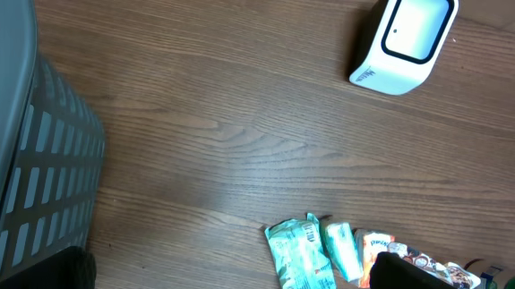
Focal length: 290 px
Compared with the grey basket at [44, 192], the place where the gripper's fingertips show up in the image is lower.
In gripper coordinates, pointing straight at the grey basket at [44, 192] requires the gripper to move down.
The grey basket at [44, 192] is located 16.6 cm from the end effector's fingertips.
